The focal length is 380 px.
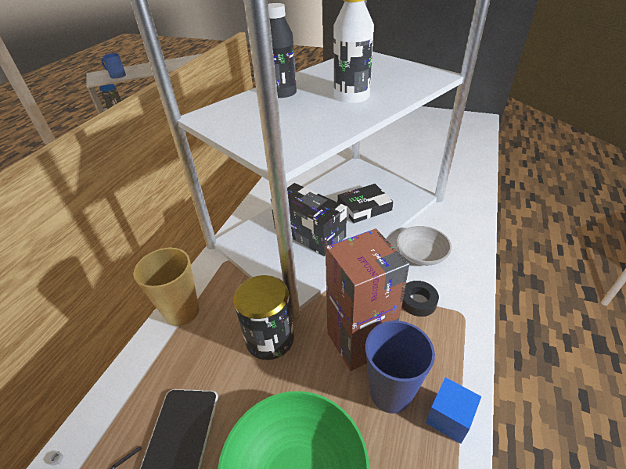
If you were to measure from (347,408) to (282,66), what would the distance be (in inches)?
19.57

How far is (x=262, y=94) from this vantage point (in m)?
0.365

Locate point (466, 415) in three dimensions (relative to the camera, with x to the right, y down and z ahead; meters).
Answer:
(0.180, 0.212, 0.448)

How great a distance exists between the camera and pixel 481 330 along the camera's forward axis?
586 mm

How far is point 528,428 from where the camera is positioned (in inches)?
53.23

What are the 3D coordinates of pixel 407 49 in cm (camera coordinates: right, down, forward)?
(26.8, -52.7, 109.1)

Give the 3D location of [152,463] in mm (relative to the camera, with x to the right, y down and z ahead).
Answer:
(-191, 274, 457)

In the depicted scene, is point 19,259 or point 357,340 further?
point 19,259

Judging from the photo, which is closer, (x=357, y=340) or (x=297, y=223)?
(x=357, y=340)

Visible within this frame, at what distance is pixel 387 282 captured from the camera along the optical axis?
443 millimetres

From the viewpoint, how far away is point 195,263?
71.5 centimetres

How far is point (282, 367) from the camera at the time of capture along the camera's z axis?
0.551 meters

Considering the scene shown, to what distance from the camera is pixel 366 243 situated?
466mm

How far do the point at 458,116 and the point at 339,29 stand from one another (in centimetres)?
28.9

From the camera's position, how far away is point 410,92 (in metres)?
0.607

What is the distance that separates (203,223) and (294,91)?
0.923 ft

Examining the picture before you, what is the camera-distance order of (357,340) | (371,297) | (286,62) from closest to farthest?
(371,297) → (357,340) → (286,62)

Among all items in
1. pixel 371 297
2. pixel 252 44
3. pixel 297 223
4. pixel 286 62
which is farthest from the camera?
pixel 297 223

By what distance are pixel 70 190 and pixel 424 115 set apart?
3.057ft

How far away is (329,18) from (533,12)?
1.725 ft

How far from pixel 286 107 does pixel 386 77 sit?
198 mm

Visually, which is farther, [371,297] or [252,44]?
[371,297]

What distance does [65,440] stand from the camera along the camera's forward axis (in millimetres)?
490
